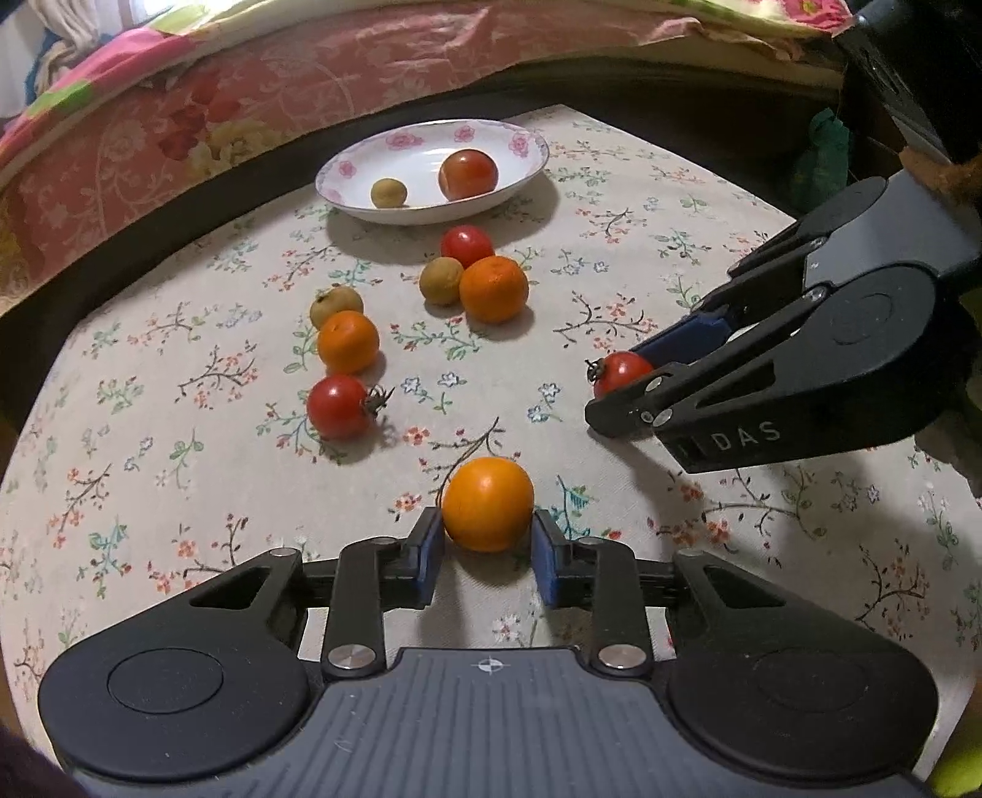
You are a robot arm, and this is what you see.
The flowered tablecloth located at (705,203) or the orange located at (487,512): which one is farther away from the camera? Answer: It's the flowered tablecloth.
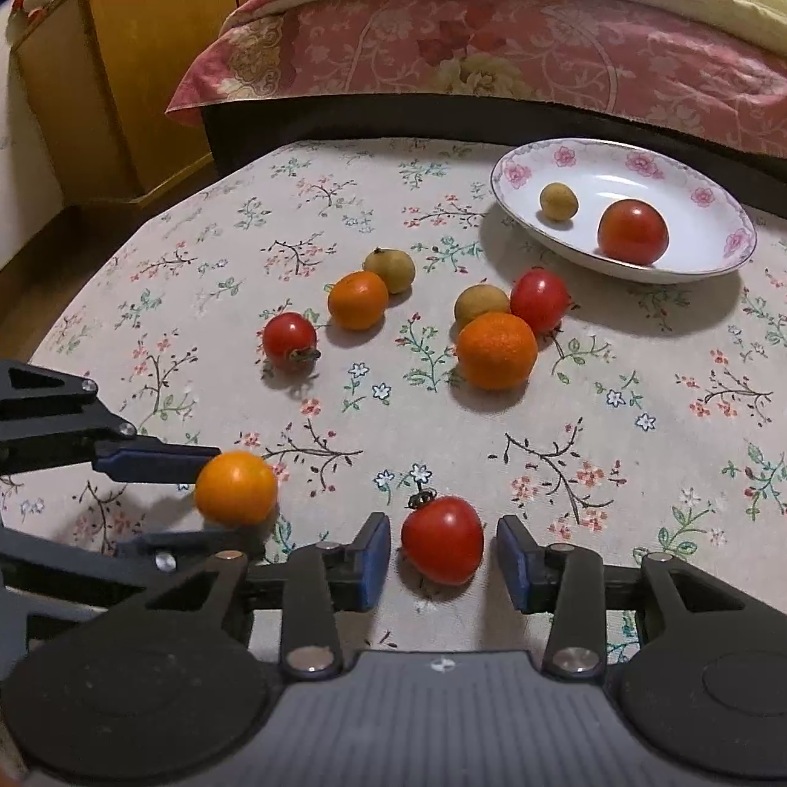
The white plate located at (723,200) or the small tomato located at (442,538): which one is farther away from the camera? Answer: It's the white plate.
